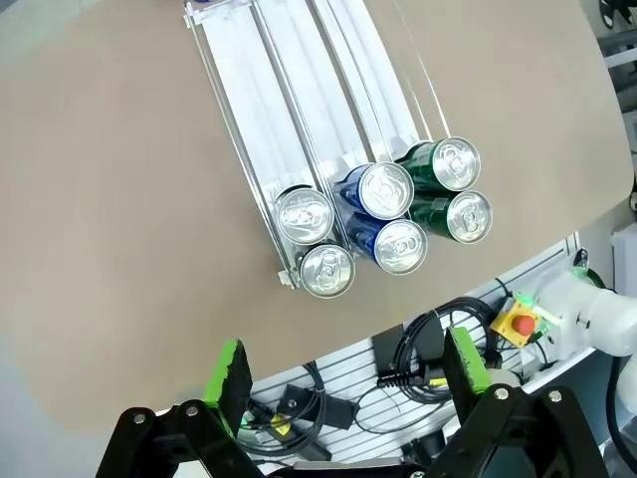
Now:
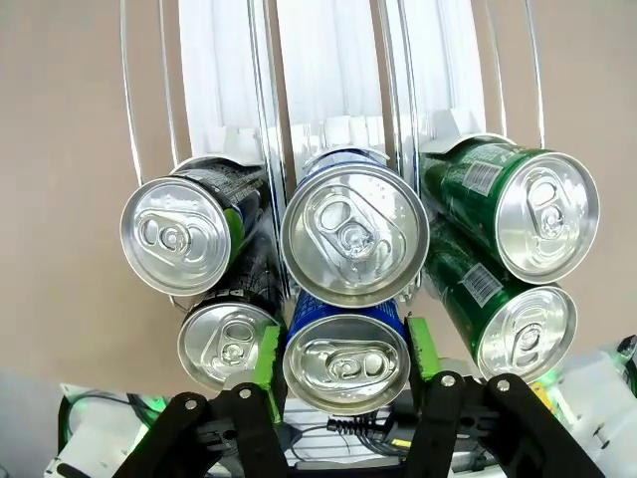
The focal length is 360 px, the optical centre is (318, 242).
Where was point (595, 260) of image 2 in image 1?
[514, 195]
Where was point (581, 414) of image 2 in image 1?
[562, 315]
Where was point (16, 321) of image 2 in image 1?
[120, 365]
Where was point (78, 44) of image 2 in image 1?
[157, 139]
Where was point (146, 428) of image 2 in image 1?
hidden
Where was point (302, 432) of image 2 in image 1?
[358, 404]
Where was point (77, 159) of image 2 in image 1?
[175, 218]
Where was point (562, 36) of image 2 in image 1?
[450, 71]
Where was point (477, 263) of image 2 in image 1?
[435, 199]
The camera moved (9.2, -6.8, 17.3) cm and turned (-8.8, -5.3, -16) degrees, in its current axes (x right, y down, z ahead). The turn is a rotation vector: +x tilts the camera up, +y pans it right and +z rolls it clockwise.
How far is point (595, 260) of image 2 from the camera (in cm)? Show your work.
In image 1: (514, 195)
Lens distortion: too large to triangulate
Estimated depth: about 26.8 cm
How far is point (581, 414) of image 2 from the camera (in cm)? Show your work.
In image 1: (562, 315)
Lens distortion: too large to triangulate
Estimated depth: about 39.0 cm
